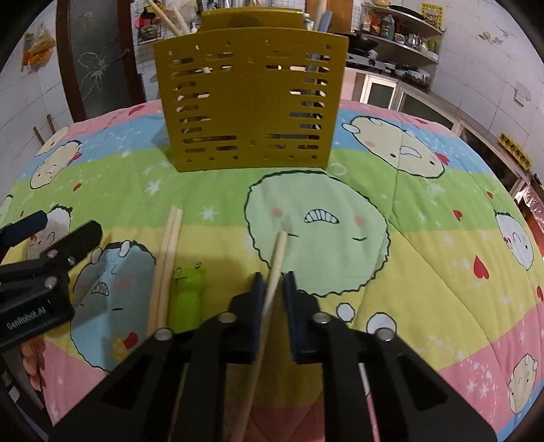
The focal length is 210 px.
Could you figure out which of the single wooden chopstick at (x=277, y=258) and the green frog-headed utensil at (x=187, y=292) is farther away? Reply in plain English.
Between the green frog-headed utensil at (x=187, y=292) and the single wooden chopstick at (x=277, y=258), the one that lies farther from the camera is the single wooden chopstick.
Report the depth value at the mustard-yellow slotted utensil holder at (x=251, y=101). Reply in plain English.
As far as I can tell, the mustard-yellow slotted utensil holder at (x=251, y=101) is 0.147 meters from the camera.
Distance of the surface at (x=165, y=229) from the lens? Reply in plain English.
Looking through the camera, the surface at (x=165, y=229) is about 0.142 meters away.
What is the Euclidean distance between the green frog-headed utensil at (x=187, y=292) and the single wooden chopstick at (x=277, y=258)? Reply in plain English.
A string stretched from the green frog-headed utensil at (x=187, y=292) to the single wooden chopstick at (x=277, y=258) would measure 0.059 meters.
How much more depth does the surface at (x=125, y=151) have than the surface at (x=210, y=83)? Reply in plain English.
Seen from the camera, the surface at (x=125, y=151) lies further off than the surface at (x=210, y=83) by about 0.080 meters.
